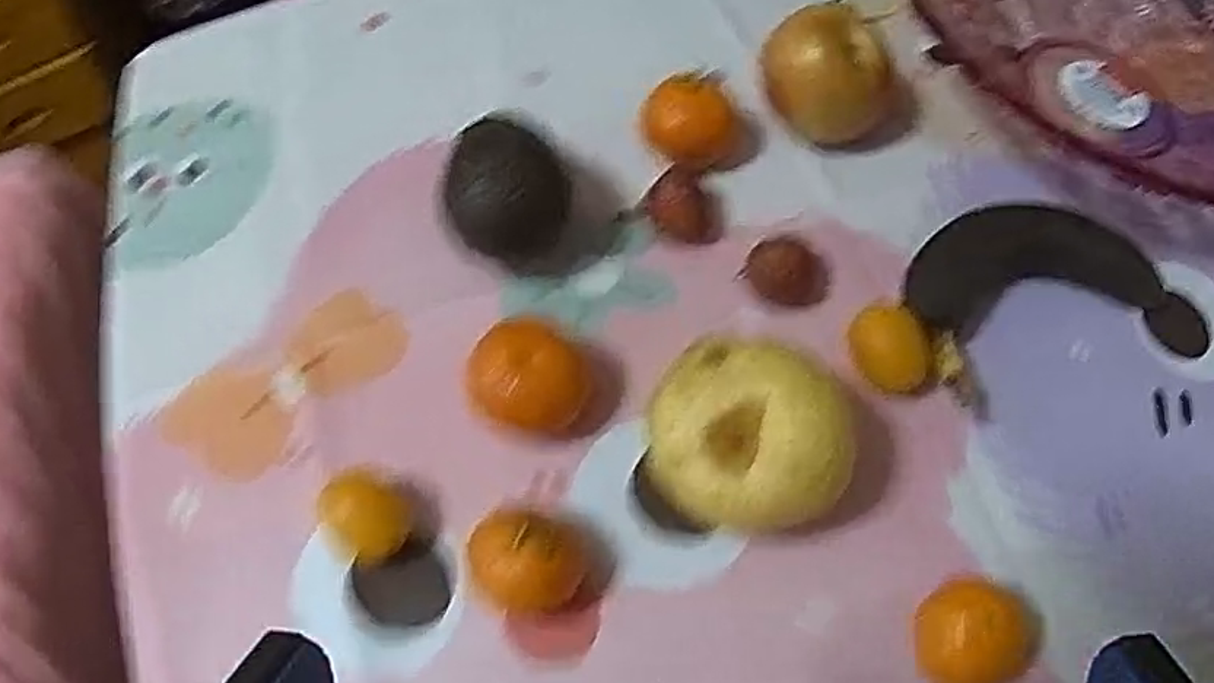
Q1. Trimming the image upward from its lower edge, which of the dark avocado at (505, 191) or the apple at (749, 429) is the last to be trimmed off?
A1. the dark avocado

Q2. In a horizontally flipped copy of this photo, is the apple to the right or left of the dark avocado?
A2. left

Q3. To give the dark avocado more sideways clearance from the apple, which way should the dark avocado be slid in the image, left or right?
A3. left

